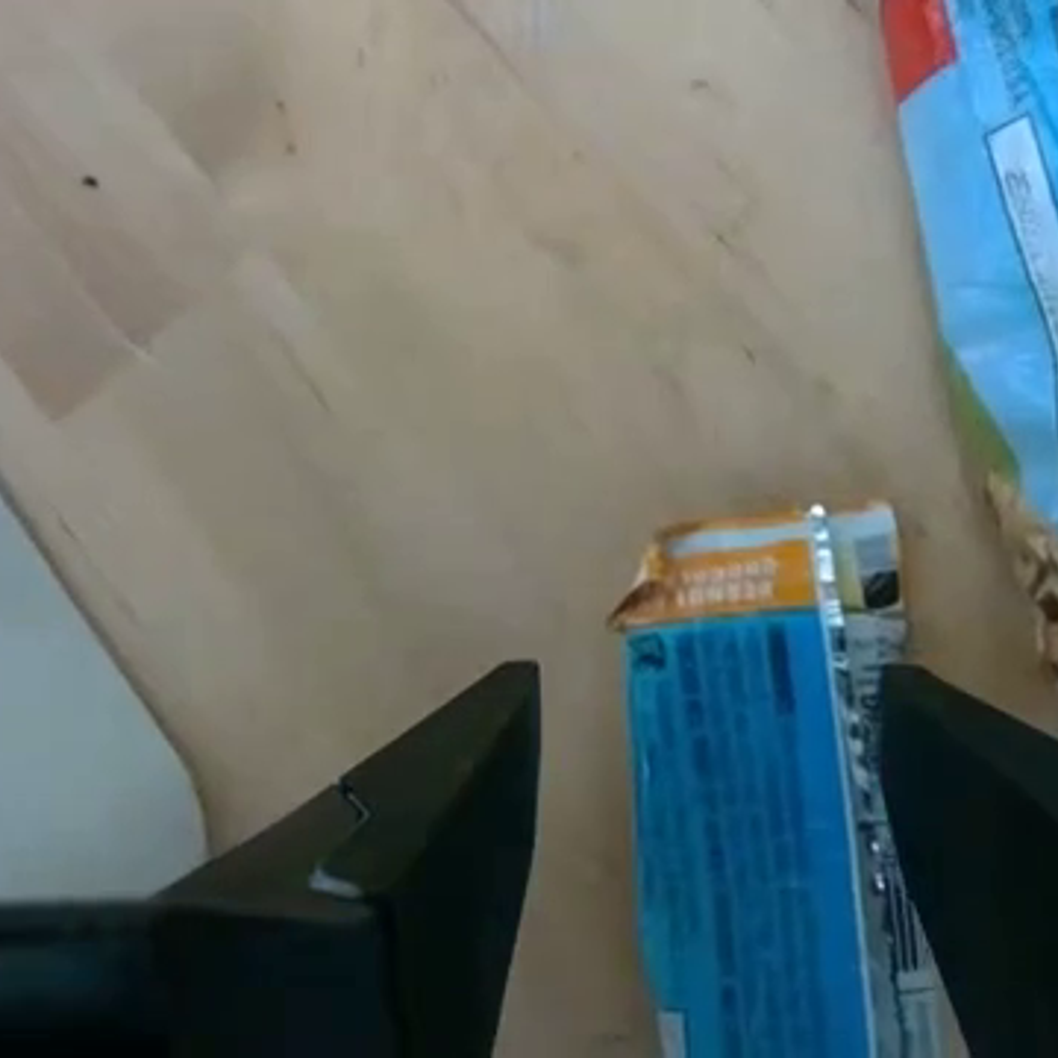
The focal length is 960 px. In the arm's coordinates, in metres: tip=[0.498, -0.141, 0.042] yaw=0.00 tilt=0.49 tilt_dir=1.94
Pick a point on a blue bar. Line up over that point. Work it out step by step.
Blue bar: pixel (759, 771)
Going straight down, the gripper lands at: (714, 700)
Offset right in the picture ≈ 0.005 m
Offset up in the picture ≈ -0.009 m
Picture right, in the arm's axes = (cos(yaw), sin(yaw)) = (cos(0.00), sin(0.00)) = (1.000, 0.000)
Picture up, in the arm's axes = (-sin(yaw), cos(yaw)) = (0.000, 1.000)
Move = offset right · picture right + offset up · picture up = 0.005 · (1.000, 0.000) + (-0.009) · (0.000, 1.000) = (0.005, -0.009) m
Target = tip + move = (0.498, -0.141) + (0.005, -0.009) = (0.503, -0.150) m
Length of the move = √(0.005² + (-0.009)²) = 0.010 m
Lined up before moving (within 0.02 m)? 0.010 < 0.02, so yes
